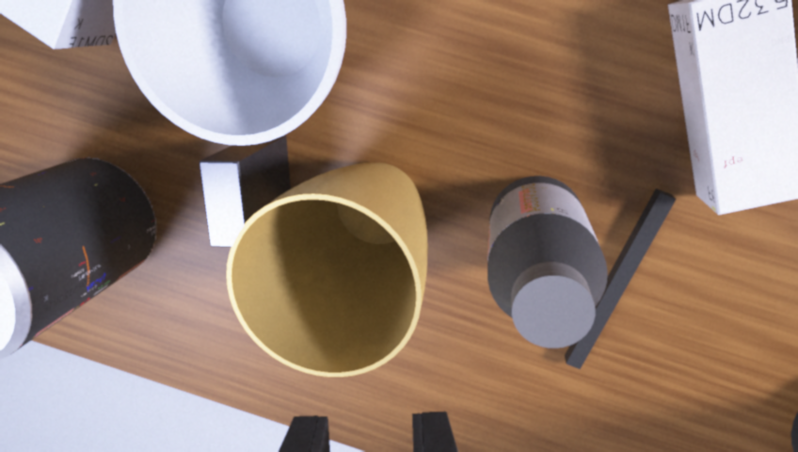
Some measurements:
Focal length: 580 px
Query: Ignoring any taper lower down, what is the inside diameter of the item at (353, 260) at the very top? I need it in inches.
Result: 3
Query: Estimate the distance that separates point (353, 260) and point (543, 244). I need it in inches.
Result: 5
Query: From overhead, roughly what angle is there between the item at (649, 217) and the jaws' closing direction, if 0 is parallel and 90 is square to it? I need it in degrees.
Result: 68
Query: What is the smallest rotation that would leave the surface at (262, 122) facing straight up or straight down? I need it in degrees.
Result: 75
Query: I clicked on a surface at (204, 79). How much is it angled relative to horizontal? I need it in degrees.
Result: 65
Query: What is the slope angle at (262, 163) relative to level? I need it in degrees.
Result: 90
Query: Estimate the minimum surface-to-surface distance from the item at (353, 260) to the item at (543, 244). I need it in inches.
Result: 1
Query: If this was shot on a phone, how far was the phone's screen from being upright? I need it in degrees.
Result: 68
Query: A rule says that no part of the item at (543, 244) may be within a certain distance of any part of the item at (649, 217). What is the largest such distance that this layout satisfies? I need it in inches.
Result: 1
